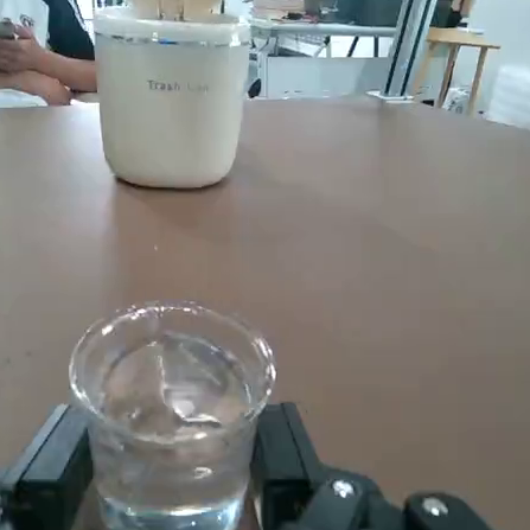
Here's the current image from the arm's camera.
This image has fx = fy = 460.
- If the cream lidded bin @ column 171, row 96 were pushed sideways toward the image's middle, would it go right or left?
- Right
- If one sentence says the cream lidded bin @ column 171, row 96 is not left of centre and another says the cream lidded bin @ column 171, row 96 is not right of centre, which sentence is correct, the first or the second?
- The second
